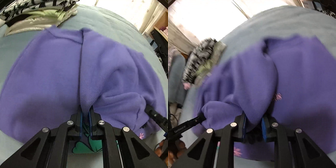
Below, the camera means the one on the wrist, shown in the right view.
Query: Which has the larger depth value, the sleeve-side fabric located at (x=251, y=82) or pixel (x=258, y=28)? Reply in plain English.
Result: Pixel (x=258, y=28) is more distant.
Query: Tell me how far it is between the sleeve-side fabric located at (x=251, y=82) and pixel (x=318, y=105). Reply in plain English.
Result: About 10.6 cm, straight-line.
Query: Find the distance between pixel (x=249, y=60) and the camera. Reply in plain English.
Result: Maybe 14.9 cm.
